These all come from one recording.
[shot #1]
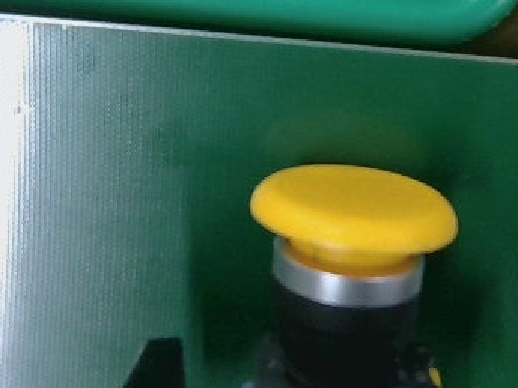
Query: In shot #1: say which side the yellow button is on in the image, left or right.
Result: right
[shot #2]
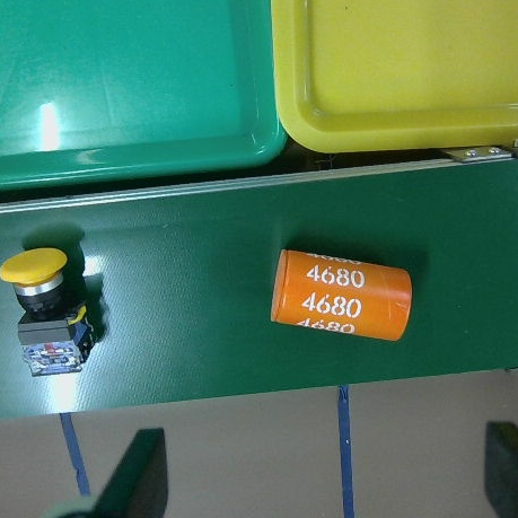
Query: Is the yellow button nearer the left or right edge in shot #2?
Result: left
